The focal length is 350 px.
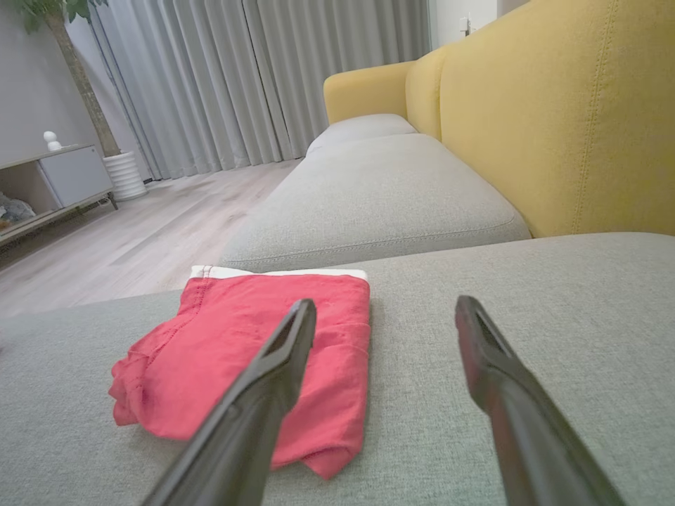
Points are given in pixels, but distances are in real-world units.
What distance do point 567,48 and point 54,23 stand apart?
139.99 inches

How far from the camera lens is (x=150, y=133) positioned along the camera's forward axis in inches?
143.96

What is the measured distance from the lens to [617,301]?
25.3 centimetres

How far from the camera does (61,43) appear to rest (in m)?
2.804

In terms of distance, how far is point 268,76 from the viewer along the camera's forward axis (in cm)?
336.9

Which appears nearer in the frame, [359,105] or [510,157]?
[510,157]

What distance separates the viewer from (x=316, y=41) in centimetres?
321.7

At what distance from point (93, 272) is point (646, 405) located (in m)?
1.978

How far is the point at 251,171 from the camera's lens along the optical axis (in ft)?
10.873

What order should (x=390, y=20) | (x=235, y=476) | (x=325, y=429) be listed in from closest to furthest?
(x=235, y=476) < (x=325, y=429) < (x=390, y=20)

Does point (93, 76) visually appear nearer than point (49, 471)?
No

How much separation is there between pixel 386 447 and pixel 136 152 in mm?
4143

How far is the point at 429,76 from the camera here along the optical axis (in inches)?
59.78

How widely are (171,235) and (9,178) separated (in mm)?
1250

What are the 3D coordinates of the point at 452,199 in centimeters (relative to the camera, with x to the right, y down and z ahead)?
(21.1, -9.9, 62.6)

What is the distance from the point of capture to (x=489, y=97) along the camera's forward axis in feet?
2.569

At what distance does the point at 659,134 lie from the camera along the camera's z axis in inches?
16.14

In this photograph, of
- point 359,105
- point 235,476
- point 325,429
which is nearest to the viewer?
point 235,476

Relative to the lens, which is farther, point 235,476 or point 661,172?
point 661,172

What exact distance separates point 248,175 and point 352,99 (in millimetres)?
1146

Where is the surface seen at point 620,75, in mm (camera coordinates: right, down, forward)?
(352, -224, 401)

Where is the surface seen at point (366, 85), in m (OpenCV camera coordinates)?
(0.213, -1.186, 2.548)

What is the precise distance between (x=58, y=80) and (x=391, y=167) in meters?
3.248
